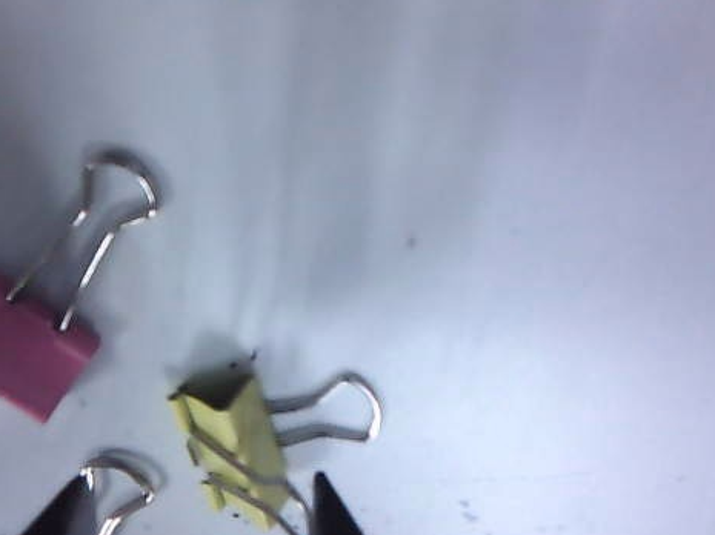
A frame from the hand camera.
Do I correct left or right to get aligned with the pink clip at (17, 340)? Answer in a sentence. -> To reach the pink clip at (17, 340), the hand has to go left.
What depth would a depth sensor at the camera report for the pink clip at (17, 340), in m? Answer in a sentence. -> From the viewpoint of this photo, the pink clip at (17, 340) is 0.127 metres away.
